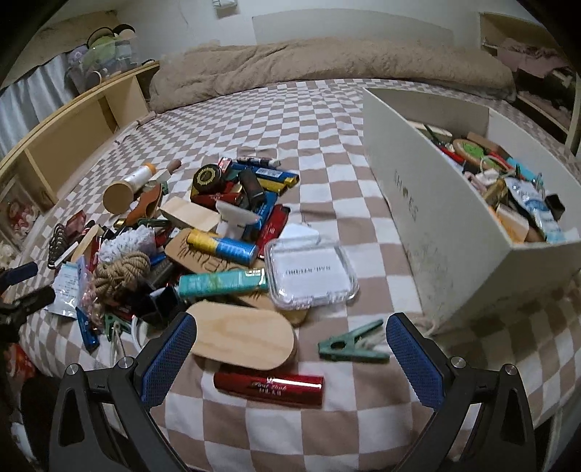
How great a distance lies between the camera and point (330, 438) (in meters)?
0.112

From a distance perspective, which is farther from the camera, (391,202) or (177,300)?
(391,202)

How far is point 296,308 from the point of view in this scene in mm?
167

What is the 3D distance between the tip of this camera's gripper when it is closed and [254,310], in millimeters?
39

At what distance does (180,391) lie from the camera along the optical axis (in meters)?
0.142

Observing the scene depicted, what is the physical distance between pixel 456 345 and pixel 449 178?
0.130 m

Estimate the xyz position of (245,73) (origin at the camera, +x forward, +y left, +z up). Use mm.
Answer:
(753, 210, 783)

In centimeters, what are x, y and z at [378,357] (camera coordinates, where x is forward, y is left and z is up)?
(13.6, -6.0, -7.5)

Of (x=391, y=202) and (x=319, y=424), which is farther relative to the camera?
(x=391, y=202)

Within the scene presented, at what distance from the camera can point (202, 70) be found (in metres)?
0.724

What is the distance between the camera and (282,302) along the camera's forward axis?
167 mm

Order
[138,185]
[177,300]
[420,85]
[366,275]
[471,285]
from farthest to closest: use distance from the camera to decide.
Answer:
[420,85] > [138,185] > [366,275] > [177,300] > [471,285]

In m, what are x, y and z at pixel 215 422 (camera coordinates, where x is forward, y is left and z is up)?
(0.126, 0.059, -0.132)

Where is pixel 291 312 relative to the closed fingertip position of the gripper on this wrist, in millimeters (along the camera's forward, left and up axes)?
(45, 2, -13)

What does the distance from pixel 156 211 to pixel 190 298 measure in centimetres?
20.8

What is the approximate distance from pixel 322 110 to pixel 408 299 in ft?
1.660

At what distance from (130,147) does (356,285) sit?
856 mm

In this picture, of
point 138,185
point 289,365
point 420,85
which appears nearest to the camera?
point 289,365

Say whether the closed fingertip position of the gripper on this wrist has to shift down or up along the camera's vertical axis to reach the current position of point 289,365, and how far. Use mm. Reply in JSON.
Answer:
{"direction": "down", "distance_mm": 49}

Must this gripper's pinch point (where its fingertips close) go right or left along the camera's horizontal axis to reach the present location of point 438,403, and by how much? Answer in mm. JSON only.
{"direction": "right", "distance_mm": 49}

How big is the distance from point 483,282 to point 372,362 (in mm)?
95

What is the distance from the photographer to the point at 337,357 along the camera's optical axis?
146 millimetres

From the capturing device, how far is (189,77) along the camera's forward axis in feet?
2.386

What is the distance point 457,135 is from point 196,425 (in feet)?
1.734

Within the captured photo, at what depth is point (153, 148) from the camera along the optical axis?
0.531m

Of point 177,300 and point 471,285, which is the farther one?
point 177,300

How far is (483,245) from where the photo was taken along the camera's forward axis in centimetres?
8.4
